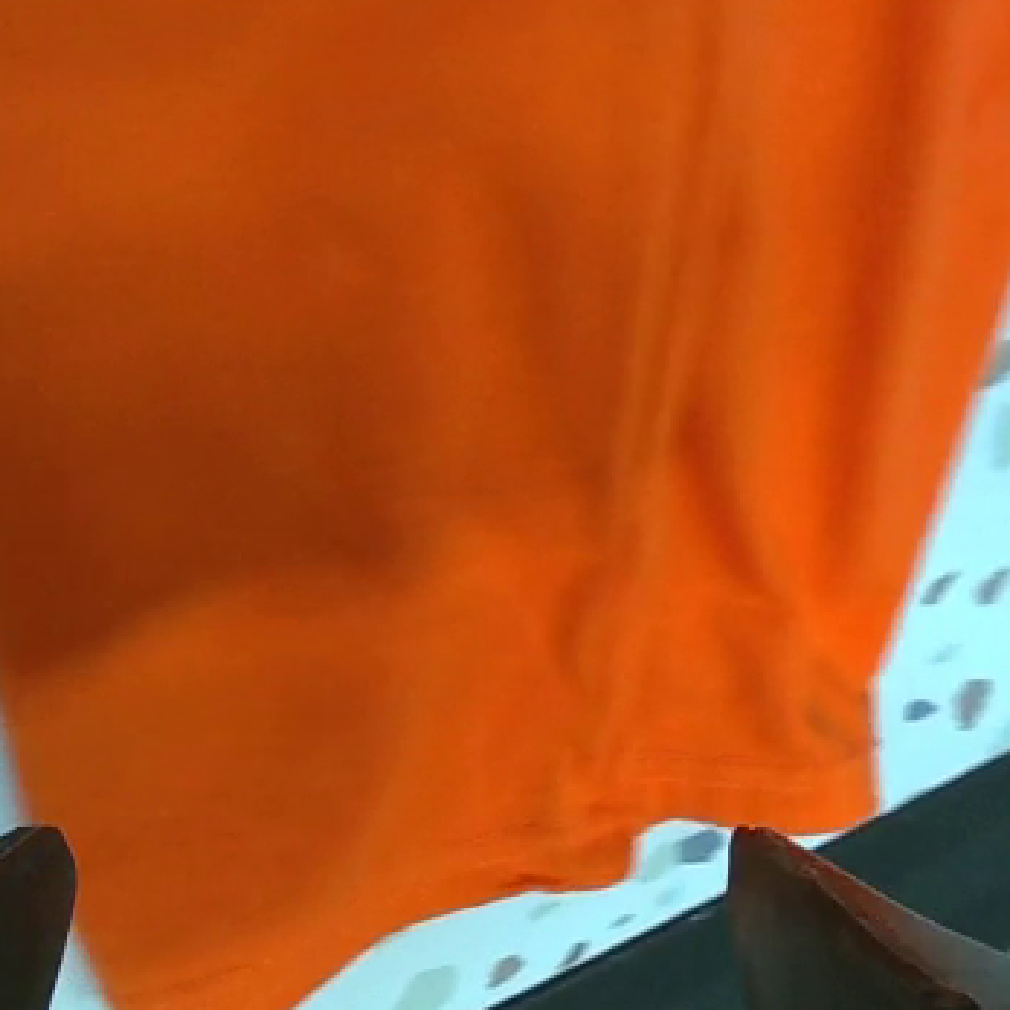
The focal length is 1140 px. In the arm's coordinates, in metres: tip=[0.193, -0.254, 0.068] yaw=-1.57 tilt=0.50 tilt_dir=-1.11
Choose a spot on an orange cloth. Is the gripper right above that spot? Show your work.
Orange cloth: at (442, 361)
Spot straight below the gripper: (277, 665)
Gap right in the picture ≈ 0.028 m
Gap up in the picture ≈ 0.047 m
Picture right, in the arm's axes = (cos(yaw), sin(yaw)) = (cos(-1.57), sin(-1.57)) = (0.001, -1.000)
Picture up, in the arm's axes = (-sin(yaw), cos(yaw)) = (1.000, 0.001)
Move = gap right * picture right + gap up * picture up = 0.028 * (0.001, -1.000) + 0.047 * (1.000, 0.001) = (0.047, -0.028) m
Goal = tip + move = (0.193, -0.254) + (0.047, -0.028) = (0.240, -0.282) m
Length of the move = sqrt(0.047^2 + (-0.028)^2) = 0.055 m
Lined up (within 0.02 m)? 0.055 >= 0.02, so no
